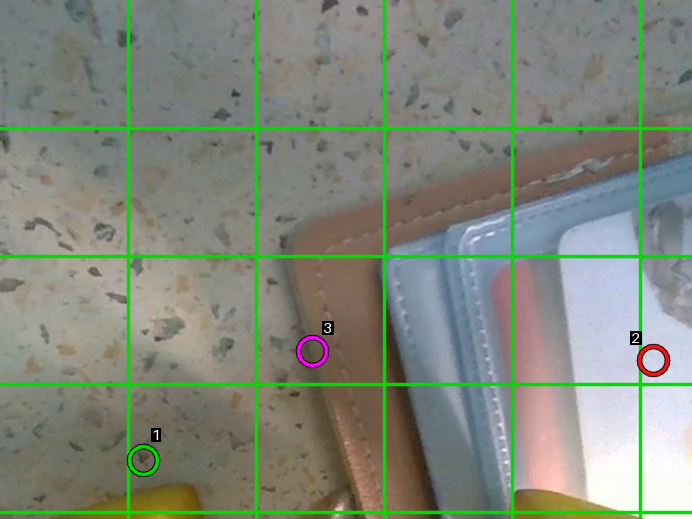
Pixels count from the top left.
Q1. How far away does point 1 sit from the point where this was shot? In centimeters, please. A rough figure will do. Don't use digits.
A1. nine centimetres

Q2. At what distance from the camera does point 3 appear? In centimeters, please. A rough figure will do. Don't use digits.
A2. nine centimetres

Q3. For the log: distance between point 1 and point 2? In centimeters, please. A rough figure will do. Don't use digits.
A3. eight centimetres

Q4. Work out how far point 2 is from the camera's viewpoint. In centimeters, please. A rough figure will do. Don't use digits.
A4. nine centimetres

